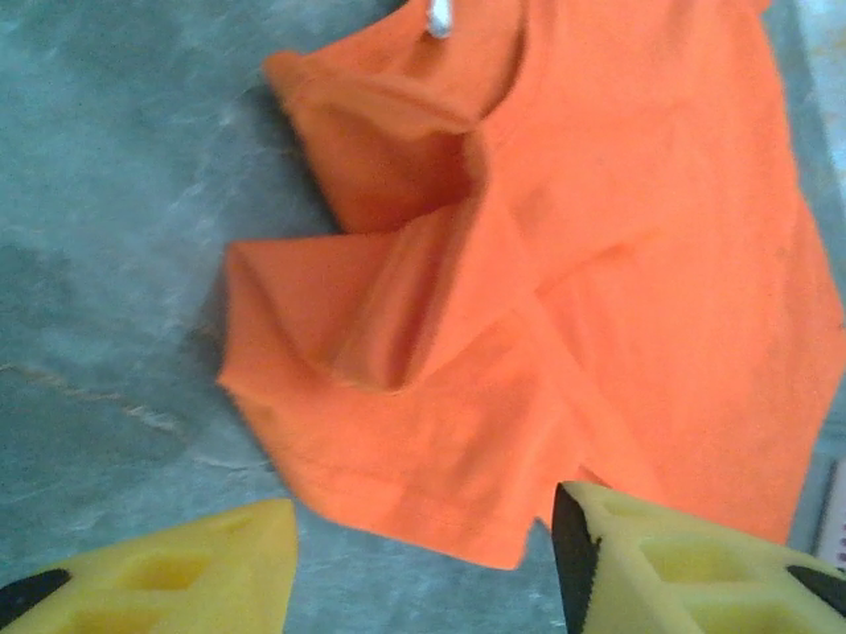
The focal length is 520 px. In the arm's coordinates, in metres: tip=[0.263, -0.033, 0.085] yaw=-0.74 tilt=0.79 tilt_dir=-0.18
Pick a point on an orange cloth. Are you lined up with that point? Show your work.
Orange cloth: at (574, 284)
Where the gripper would land, going straight down: (260, 428)
Error right in the image ≈ 0.154 m
Error up in the image ≈ 0.040 m
Image right, in the arm's axes = (cos(yaw), sin(yaw)) = (cos(-0.74), sin(-0.74)) = (0.738, -0.674)
Image up, in the arm's axes = (-sin(yaw), cos(yaw)) = (0.674, 0.738)
Move = error right × image right + error up × image up = 0.154 × (0.738, -0.674) + 0.040 × (0.674, 0.738) = (0.141, -0.074) m
Target = tip + move = (0.263, -0.033) + (0.141, -0.074) = (0.404, -0.107) m
Distance to move = √(0.141² + (-0.074)²) = 0.159 m
Lined up (within 0.02 m)? 0.159 ≥ 0.02, so no
